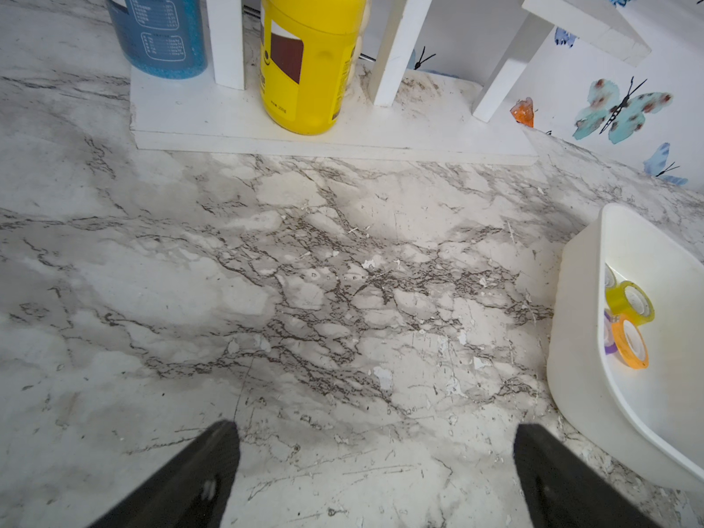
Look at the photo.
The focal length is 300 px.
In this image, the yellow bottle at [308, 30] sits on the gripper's left.
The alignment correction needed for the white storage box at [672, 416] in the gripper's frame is 0.277 meters to the right and 0.152 meters down.
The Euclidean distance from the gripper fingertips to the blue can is 0.299 meters.
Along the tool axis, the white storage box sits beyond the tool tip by 0.125 meters.
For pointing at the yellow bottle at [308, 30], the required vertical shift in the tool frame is up.
